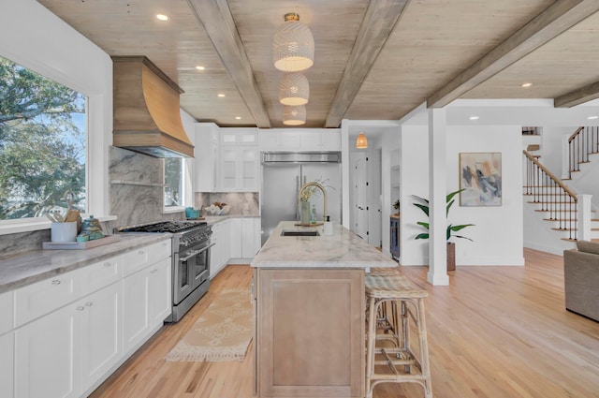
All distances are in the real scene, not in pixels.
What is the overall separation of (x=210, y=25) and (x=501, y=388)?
10.7ft

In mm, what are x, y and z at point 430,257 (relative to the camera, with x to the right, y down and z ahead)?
(1922, 848, 4648)

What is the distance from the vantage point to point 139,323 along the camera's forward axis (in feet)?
8.34

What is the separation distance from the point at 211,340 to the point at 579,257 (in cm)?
381

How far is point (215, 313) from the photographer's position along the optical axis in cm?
346

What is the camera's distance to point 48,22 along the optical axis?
2.38 metres

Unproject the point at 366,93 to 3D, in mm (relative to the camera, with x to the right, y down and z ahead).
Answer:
(886, -1400, 4211)

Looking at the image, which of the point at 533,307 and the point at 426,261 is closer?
the point at 533,307

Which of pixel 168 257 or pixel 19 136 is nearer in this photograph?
pixel 19 136

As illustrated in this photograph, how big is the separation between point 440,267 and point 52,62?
4859 millimetres

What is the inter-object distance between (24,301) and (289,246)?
141 cm

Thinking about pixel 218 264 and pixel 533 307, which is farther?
pixel 218 264

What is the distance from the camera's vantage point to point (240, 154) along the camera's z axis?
19.9 ft

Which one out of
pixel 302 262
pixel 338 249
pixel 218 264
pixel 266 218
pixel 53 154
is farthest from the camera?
pixel 266 218

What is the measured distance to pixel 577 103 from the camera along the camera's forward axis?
13.9ft

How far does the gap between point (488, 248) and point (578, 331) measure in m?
3.05

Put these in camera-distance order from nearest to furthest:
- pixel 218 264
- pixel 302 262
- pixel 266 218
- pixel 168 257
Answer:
1. pixel 302 262
2. pixel 168 257
3. pixel 218 264
4. pixel 266 218

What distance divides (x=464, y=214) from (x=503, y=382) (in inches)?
167

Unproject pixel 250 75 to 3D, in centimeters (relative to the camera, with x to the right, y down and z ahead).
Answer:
(-54, -136, 351)

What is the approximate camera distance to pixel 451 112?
4.86 meters

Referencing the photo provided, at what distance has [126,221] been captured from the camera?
133 inches

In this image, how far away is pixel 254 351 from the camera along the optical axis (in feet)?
6.16

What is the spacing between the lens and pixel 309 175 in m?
5.97
